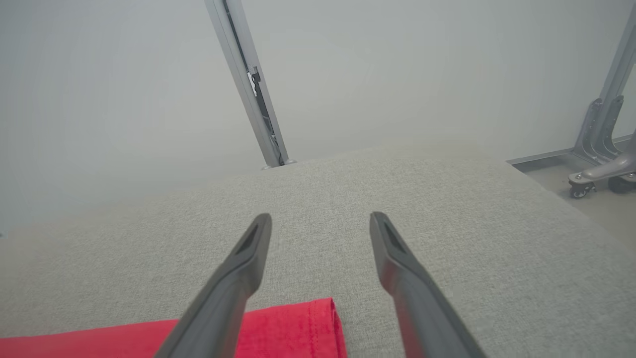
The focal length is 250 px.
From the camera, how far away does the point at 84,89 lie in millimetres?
584

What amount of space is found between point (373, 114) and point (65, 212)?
3.338ft

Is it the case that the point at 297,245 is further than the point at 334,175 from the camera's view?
No

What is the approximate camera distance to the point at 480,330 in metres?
0.165

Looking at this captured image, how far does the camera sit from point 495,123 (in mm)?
703

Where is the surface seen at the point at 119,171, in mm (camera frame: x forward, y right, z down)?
(711, -583, -82)

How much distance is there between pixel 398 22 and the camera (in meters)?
0.555

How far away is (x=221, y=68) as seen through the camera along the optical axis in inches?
23.21

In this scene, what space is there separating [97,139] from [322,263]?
77.8cm

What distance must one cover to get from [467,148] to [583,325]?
275 millimetres

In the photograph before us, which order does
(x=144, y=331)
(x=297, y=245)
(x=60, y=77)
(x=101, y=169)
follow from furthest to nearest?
(x=101, y=169) > (x=60, y=77) > (x=297, y=245) > (x=144, y=331)

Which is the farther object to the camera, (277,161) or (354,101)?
(277,161)

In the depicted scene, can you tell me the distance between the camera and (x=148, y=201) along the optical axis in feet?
1.392

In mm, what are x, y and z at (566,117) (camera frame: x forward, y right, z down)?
(701, 745, -244)

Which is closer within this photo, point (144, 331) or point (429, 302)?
point (429, 302)

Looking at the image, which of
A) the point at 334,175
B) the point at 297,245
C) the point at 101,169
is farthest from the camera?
the point at 101,169

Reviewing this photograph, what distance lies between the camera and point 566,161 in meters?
0.817

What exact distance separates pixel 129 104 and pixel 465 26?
2.781 ft

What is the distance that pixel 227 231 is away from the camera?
291 millimetres

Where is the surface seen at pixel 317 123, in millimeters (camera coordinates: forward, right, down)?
(682, 0, -212)

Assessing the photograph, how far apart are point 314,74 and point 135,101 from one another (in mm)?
459

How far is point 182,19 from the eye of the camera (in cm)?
52.8

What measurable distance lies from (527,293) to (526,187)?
15.2 cm
